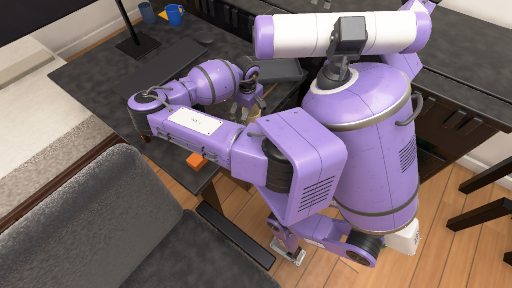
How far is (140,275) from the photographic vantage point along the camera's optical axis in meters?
0.92

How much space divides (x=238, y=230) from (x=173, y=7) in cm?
124.7

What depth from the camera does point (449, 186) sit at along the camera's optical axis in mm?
1732

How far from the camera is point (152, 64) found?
1207mm

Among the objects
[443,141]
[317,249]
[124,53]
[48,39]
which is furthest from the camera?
[48,39]

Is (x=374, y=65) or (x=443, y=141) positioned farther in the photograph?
(x=443, y=141)

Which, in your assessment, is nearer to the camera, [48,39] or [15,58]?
[15,58]

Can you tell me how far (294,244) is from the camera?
1270 millimetres

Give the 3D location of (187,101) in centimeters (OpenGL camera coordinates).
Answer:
(-18.7, 11.6, -67.3)

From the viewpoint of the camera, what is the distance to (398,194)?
0.57 m

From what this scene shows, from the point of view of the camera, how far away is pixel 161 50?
1291 millimetres

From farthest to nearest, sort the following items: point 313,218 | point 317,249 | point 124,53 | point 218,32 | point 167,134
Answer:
point 317,249 → point 218,32 → point 124,53 → point 313,218 → point 167,134

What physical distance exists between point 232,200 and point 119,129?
87.9 centimetres

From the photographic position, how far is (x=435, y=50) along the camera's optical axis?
1.10 m

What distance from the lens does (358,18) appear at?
1.399 ft

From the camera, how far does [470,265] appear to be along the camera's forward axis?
57.74 inches

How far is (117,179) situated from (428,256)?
1745 mm

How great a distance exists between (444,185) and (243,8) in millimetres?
1769

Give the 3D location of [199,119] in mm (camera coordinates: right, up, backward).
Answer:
(-129, 56, -563)

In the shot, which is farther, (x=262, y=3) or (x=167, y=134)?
(x=262, y=3)

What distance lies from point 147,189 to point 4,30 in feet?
2.50

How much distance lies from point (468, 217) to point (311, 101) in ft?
4.94

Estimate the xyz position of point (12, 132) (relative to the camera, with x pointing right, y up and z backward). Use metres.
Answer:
(-1.275, 0.060, -1.293)
